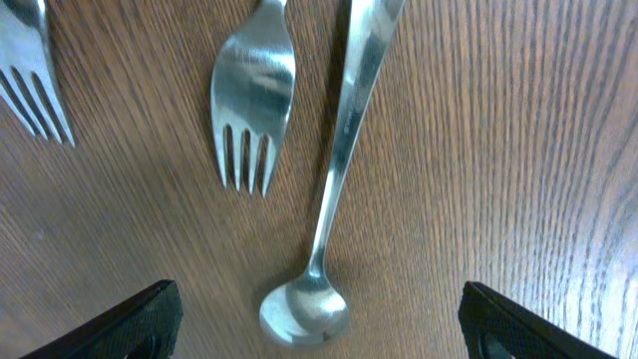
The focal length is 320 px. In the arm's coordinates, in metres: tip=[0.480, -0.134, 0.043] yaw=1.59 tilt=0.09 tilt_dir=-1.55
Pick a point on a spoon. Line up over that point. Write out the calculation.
Spoon: at (329, 199)
Going straight down, the gripper lands at: (326, 214)
Offset right in the picture ≈ 0.001 m
Offset up in the picture ≈ 0.007 m
Picture right, in the arm's axes = (cos(yaw), sin(yaw)) = (cos(1.59), sin(1.59)) = (-0.019, 1.000)
Picture up, in the arm's axes = (-sin(yaw), cos(yaw)) = (-1.000, -0.019)
Move = offset right · picture right + offset up · picture up = 0.001 · (-0.019, 1.000) + 0.007 · (-1.000, -0.019) = (-0.007, 0.001) m
Goal = tip + move = (0.480, -0.134) + (-0.007, 0.001) = (0.473, -0.133) m
Distance to move = √((-0.007)² + 0.001²) = 0.007 m
Lined up before moving (within 0.02 m)? 0.007 < 0.02, so yes
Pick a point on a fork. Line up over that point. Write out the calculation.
Fork: at (252, 95)
Going straight down, the gripper lands at: (326, 214)
Offset right in the picture ≈ -0.024 m
Offset up in the picture ≈ 0.052 m
Picture right, in the arm's axes = (cos(yaw), sin(yaw)) = (cos(1.59), sin(1.59)) = (-0.019, 1.000)
Picture up, in the arm's axes = (-sin(yaw), cos(yaw)) = (-1.000, -0.019)
Move = offset right · picture right + offset up · picture up = -0.024 · (-0.019, 1.000) + 0.052 · (-1.000, -0.019) = (-0.052, -0.025) m
Goal = tip + move = (0.480, -0.134) + (-0.052, -0.025) = (0.428, -0.159) m
Distance to move = √((-0.052)² + (-0.025)²) = 0.058 m
Lined up before moving (within 0.02 m)? 0.058 ≥ 0.02, so no
